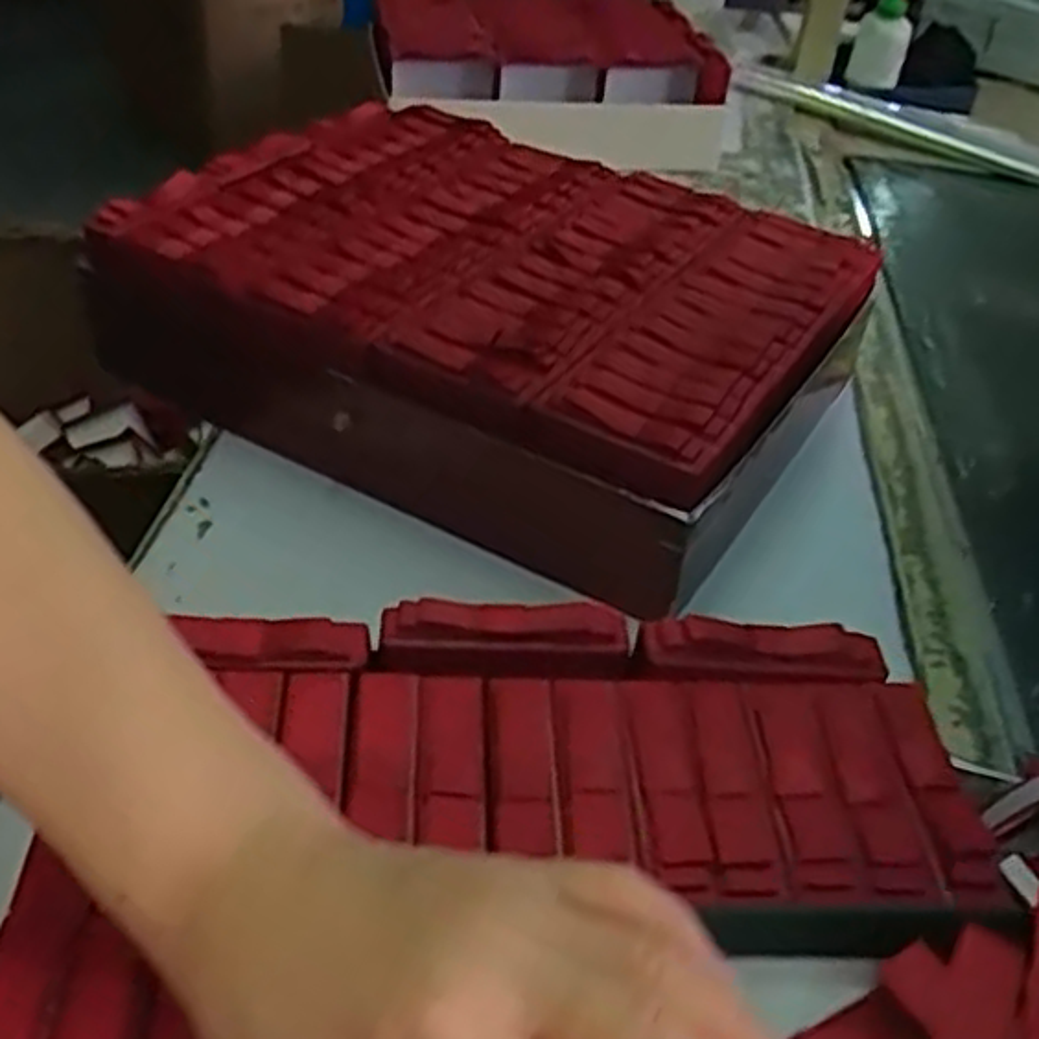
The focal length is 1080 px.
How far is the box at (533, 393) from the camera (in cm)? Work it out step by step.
Endpoints: (85, 227), (801, 449)
Real span ≈ 46.4 cm
Span in the image = sqrt((801 - 85)^2 + (449 - 227)^2) = 750 px
Depth = focal length * real span / span in the image = 1080 * 46.4 / 750 = 66.8 cm
